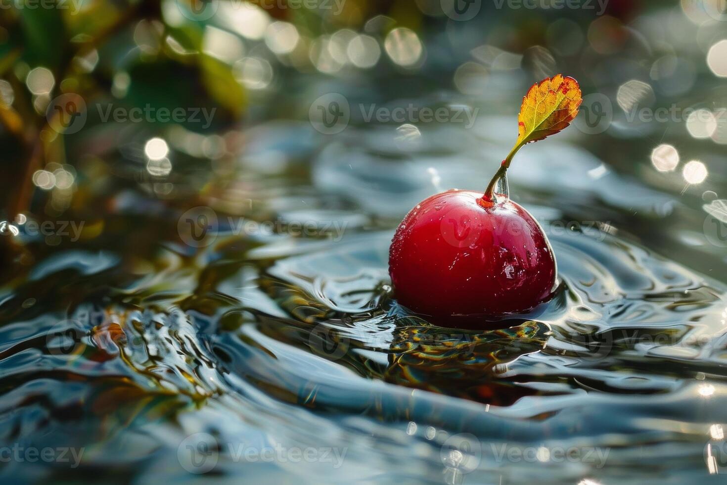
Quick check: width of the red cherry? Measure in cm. 2.3 cm
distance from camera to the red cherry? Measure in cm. 14.2 cm
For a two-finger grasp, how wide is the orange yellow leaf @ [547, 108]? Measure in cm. 0.7 cm
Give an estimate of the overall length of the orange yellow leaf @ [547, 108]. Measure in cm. 1.2 cm
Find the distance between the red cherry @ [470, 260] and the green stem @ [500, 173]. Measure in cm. 1.3 cm
